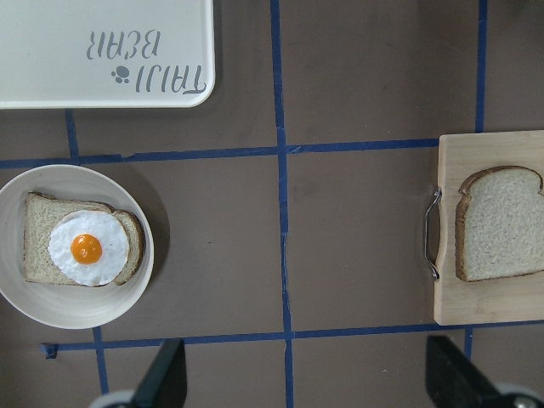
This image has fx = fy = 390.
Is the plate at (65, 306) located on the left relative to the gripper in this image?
yes
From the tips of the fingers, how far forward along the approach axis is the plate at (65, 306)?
around 32 centimeters
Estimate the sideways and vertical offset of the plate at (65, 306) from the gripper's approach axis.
left 27 centimeters and down 10 centimeters
